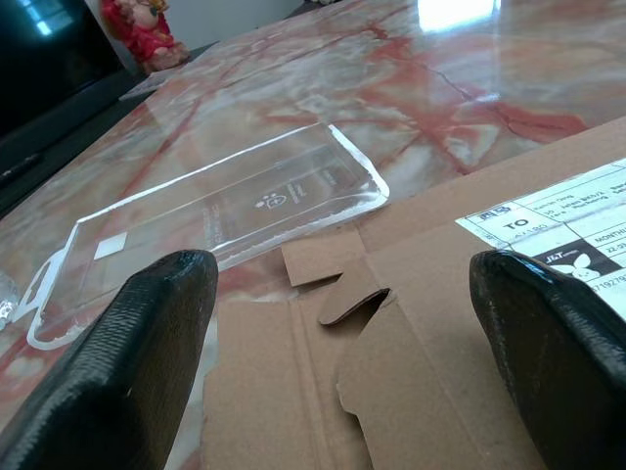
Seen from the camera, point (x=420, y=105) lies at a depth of 28 cm.
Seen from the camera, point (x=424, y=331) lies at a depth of 12 cm.
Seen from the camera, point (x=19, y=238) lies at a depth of 33 cm.
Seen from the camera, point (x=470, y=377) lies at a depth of 10 cm.
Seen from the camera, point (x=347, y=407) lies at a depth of 11 cm.
